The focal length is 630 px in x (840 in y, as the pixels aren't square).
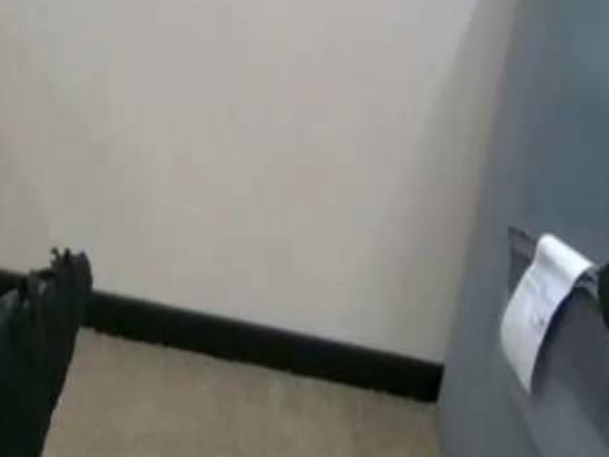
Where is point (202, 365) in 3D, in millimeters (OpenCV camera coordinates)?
(-147, 148, 887)

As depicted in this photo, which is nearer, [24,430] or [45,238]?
[24,430]

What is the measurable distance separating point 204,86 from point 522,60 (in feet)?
1.32

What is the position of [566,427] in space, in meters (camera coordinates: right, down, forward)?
(0.195, 0.111, 0.461)

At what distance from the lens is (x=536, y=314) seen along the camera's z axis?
51.1 centimetres

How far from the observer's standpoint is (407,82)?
0.84 metres

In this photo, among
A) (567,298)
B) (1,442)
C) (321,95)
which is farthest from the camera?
(321,95)

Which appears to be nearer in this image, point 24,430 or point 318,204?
point 24,430

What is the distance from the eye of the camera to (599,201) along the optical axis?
0.70 metres

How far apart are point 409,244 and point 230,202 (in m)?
0.26

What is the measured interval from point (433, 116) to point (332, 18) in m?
0.17

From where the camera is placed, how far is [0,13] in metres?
0.82

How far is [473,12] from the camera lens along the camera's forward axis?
82.6 centimetres

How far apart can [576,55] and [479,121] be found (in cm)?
18.2

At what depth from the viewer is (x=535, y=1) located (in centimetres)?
74.9

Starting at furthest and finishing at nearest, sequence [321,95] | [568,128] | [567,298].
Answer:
[321,95], [568,128], [567,298]

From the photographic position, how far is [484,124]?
2.809 feet

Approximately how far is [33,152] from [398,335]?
0.55 meters

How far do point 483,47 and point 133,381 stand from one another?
571 mm

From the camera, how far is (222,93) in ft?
2.77

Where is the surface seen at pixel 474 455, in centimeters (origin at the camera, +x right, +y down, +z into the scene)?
(19.3, 19.4, 70.2)

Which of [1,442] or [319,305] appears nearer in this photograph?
[1,442]

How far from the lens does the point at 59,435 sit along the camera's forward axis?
70.8cm
